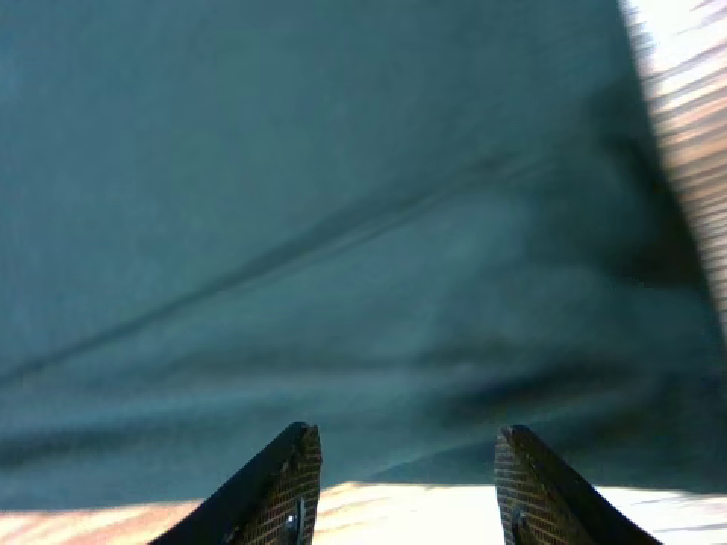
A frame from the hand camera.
(1) Robot, how far forward along the approach axis is the dark cloth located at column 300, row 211 from your fingertips, in centimetres? A rough figure will do.
Solution: 8 centimeters
(2) To center the dark cloth on the gripper's axis, what sideways and vertical motion is required, in centimetres? A rough figure will do.
Solution: left: 4 centimeters / up: 2 centimeters
